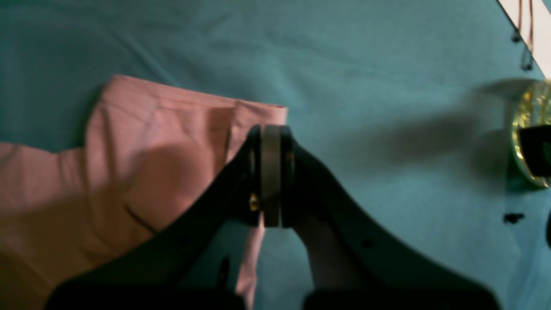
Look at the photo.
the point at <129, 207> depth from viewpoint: 7 in.
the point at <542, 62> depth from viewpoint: 8 in.
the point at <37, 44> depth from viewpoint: 6 in.
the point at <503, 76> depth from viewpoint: 8 in.
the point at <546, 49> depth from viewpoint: 8 in.
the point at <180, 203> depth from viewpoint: 7 in.
